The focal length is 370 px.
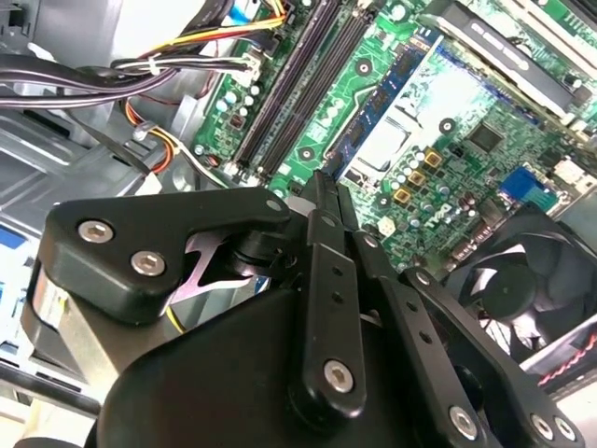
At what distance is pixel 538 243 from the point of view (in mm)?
224

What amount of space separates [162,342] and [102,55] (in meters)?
0.284

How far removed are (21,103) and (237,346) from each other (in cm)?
19.9

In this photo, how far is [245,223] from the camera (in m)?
0.105

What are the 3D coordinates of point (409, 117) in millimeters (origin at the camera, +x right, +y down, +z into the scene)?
(80, -75, 265)

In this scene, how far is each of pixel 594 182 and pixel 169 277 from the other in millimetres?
291

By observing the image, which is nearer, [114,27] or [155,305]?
[155,305]

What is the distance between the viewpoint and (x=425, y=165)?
287mm

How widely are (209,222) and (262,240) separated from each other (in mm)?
22

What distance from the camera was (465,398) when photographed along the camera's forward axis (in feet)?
0.243

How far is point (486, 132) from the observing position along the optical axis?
27.0 cm

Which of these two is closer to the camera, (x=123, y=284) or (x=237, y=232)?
(x=123, y=284)

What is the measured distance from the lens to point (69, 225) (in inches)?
2.86

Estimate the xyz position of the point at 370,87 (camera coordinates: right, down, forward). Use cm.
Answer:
(5.1, -9.3, 25.8)

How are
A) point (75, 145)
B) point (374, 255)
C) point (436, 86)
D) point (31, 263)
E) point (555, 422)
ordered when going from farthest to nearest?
point (75, 145) > point (436, 86) > point (31, 263) > point (374, 255) > point (555, 422)

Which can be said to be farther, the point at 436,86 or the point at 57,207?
the point at 436,86

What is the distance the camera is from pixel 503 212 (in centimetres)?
29.0

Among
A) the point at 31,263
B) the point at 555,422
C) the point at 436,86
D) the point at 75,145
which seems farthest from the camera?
the point at 75,145

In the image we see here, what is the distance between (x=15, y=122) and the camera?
288 millimetres

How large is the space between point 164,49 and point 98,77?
4.0 centimetres

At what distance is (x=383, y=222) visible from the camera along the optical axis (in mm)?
314

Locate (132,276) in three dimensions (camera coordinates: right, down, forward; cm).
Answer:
(-3.1, 1.1, 7.0)

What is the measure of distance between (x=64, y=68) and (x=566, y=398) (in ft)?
0.997
